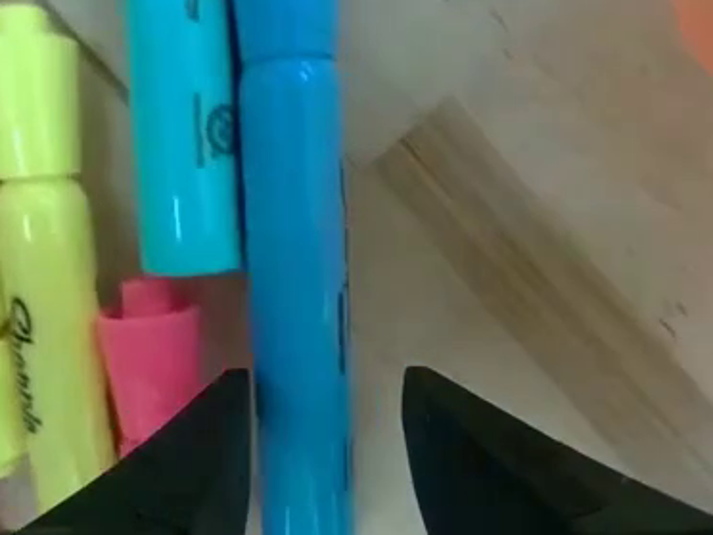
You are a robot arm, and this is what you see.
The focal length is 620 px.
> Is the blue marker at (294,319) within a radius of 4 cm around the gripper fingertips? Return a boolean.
True
